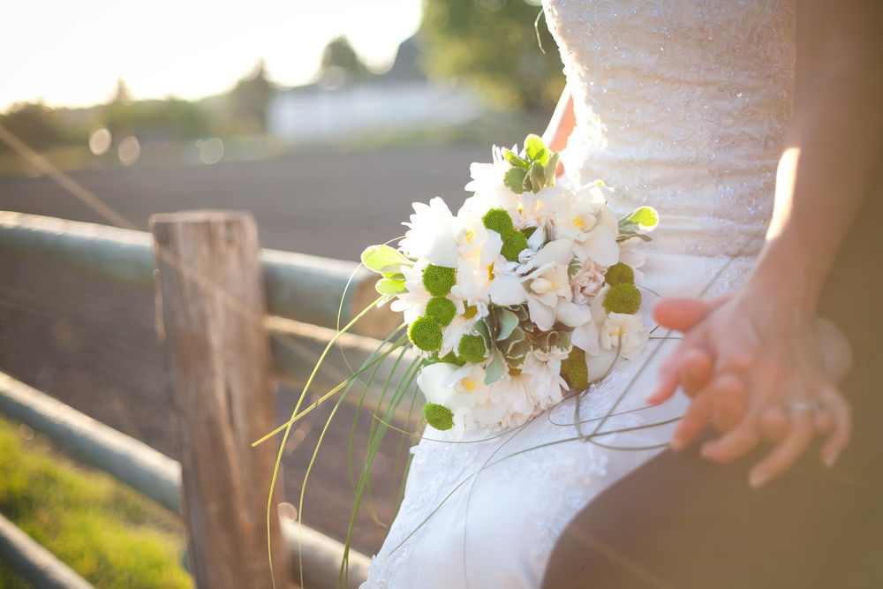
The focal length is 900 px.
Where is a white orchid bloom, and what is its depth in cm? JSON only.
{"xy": [461, 395], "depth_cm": 76.7}
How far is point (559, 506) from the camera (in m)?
0.70
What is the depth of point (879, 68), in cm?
64.0
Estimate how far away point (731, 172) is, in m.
0.83
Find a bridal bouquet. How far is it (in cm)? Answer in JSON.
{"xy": [516, 291], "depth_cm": 73.3}
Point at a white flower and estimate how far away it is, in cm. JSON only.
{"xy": [552, 287], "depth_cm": 74.1}
